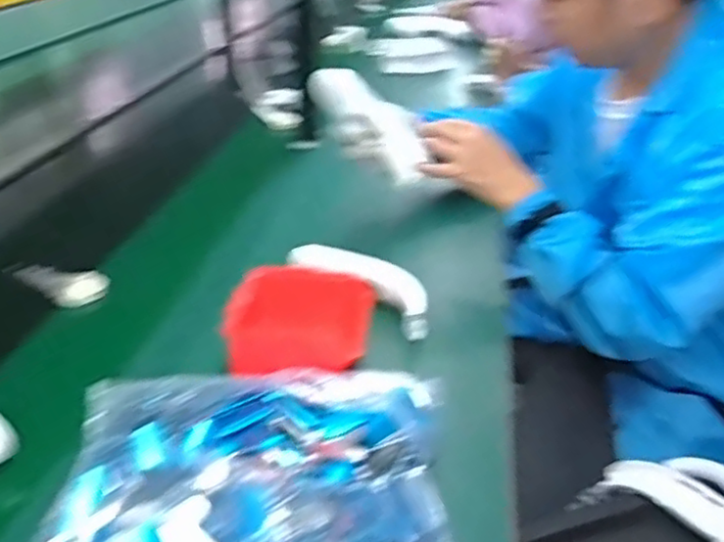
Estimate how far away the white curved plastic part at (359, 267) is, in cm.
81.4
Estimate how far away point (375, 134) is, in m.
0.924
